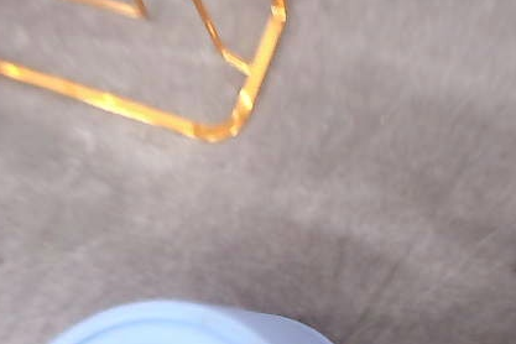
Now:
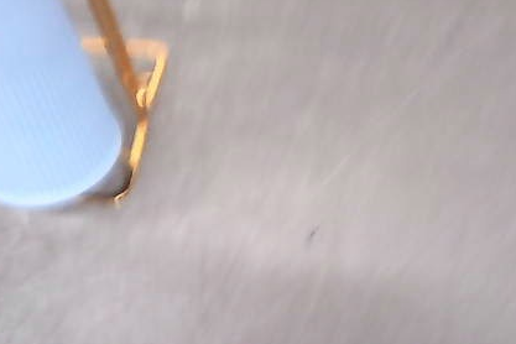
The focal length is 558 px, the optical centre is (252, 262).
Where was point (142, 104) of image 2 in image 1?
out of view
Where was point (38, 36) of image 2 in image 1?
out of view
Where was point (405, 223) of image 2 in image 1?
out of view
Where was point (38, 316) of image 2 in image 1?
[91, 302]
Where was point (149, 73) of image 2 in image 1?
out of view
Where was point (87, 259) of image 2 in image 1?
[167, 227]
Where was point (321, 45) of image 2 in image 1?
out of view
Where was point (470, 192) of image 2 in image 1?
out of view
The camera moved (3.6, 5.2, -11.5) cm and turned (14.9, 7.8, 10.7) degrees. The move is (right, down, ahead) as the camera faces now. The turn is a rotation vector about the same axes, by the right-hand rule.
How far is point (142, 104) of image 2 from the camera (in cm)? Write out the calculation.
Match in image 1: out of view, so can't triangulate
Estimated depth ≈ 35.9 cm
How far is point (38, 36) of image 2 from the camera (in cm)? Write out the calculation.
Match in image 1: out of view, so can't triangulate
Estimated depth ≈ 23.2 cm
